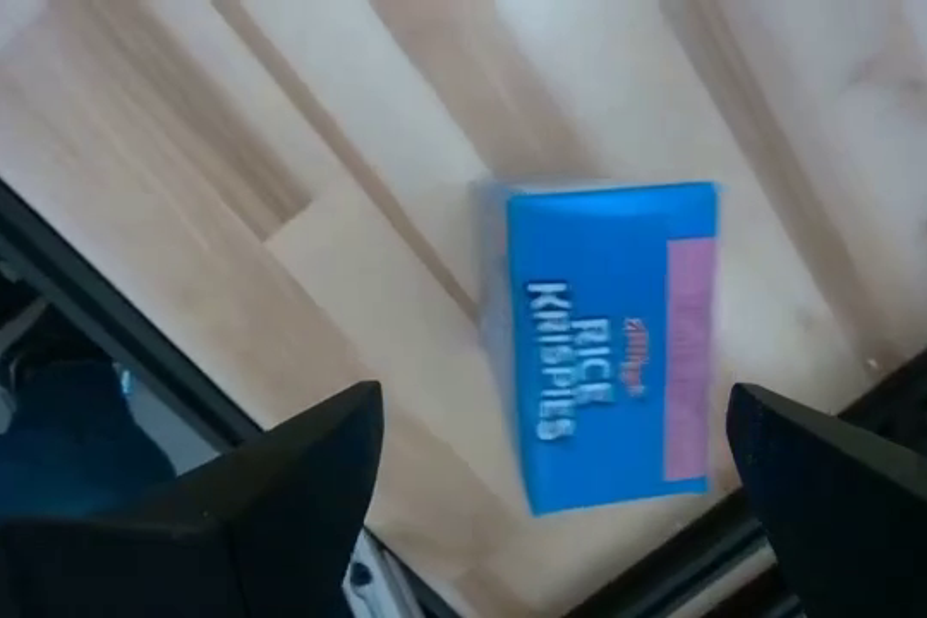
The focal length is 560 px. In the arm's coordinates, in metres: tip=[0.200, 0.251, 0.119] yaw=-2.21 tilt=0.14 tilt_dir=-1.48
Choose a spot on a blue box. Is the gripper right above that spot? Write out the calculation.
Blue box: at (598, 254)
Where the gripper would land: (559, 403)
Error right in the picture ≈ 0.008 m
Error up in the picture ≈ 0.030 m
Picture right, in the arm's axes = (cos(yaw), sin(yaw)) = (cos(-2.21), sin(-2.21)) = (-0.597, -0.803)
Picture up, in the arm's axes = (-sin(yaw), cos(yaw)) = (0.803, -0.597)
Move = error right × picture right + error up × picture up = 0.008 × (-0.597, -0.803) + 0.030 × (0.803, -0.597) = (0.019, -0.024) m
Target = tip + move = (0.200, 0.251) + (0.019, -0.024) = (0.219, 0.227) m
Distance to move = √(0.019² + (-0.024)²) = 0.031 m
Lined up (within 0.02 m)? 0.031 ≥ 0.02, so no
